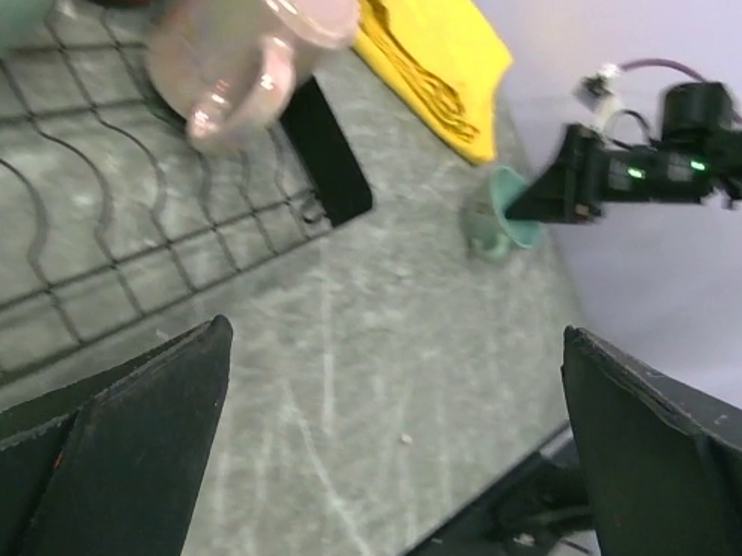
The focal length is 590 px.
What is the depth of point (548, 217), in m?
0.63
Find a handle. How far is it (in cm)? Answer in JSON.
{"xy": [221, 123], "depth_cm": 34.7}
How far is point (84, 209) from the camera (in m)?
0.34
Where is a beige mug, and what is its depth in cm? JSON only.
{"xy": [272, 6], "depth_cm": 30.9}
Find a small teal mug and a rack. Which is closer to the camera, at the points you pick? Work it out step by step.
Small teal mug: at (491, 236), depth ≈ 60.6 cm
Rack: at (87, 221), depth ≈ 33.5 cm
Depths: 33.5 < 60.6
Closer: rack
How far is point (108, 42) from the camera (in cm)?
37.5
